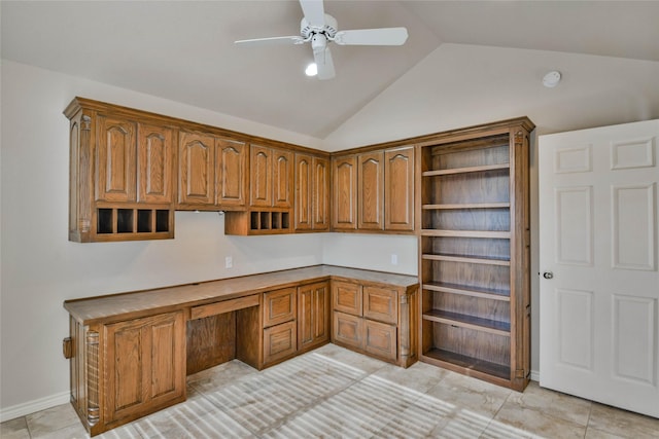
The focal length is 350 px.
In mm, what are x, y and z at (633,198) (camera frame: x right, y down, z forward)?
(2348, -159, 2664)

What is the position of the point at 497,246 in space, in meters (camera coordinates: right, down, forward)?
(1.70, 0.27, 3.49)

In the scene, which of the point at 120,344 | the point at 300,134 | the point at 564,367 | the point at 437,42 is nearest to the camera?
the point at 120,344

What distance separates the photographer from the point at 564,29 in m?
2.62

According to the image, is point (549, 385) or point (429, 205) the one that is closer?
point (549, 385)

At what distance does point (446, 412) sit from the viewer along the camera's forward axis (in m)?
2.73

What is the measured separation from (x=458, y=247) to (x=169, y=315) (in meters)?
2.92

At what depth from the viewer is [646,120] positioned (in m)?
2.71

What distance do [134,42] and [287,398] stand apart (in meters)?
3.13

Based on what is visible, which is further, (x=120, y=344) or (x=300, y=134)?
(x=300, y=134)

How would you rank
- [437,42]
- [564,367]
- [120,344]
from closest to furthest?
[120,344] < [564,367] < [437,42]

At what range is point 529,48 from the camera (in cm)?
317

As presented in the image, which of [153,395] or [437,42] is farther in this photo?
[437,42]

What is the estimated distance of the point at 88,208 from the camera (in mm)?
2557

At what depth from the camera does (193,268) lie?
3516mm

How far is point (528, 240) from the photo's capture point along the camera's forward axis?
325 cm

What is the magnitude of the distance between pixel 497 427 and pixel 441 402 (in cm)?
46

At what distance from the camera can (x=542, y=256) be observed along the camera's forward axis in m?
3.08

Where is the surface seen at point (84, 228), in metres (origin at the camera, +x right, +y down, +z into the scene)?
(-1.81, 0.07, 2.55)

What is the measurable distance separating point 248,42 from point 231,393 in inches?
111

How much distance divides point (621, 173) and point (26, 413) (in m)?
4.94

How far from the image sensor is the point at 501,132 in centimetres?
312

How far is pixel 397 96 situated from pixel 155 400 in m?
3.91
